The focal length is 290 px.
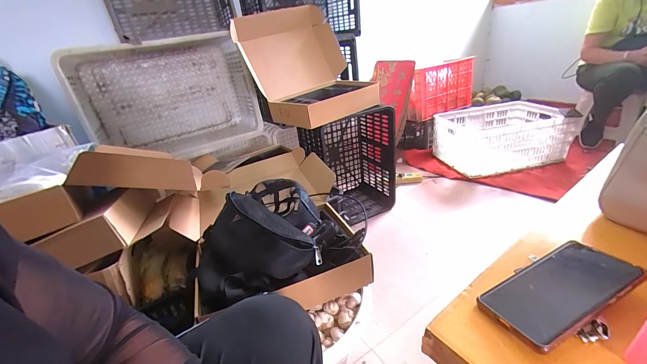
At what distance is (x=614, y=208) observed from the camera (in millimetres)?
412

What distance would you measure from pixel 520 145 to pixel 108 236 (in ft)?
5.464

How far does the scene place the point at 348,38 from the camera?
4.338 ft

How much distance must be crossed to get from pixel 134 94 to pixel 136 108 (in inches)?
2.03

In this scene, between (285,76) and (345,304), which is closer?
(345,304)

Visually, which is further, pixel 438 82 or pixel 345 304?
pixel 438 82

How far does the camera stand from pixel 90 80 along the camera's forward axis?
99.4 centimetres

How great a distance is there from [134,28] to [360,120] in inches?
35.51

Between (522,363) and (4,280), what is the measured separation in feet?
1.345

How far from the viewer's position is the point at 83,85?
99.5 cm

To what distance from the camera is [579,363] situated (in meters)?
0.266

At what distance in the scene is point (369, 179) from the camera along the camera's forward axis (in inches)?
55.83

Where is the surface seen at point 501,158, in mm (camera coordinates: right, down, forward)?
(914, -121, 1482)

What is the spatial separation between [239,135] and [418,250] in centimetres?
81.5

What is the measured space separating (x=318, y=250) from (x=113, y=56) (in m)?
0.990

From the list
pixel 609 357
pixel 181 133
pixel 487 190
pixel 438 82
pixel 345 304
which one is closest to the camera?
pixel 609 357

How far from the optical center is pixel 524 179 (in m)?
1.372

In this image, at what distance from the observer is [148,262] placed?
2.461 ft

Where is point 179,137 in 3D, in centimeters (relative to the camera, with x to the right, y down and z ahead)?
(-60.3, -18.9, 121.2)

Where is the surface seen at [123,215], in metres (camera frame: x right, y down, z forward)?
(-0.417, 0.071, 0.601)

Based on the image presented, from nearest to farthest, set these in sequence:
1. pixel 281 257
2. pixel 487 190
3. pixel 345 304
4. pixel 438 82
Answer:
pixel 281 257, pixel 345 304, pixel 487 190, pixel 438 82

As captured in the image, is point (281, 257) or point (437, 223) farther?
point (437, 223)

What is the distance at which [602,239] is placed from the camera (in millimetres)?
402
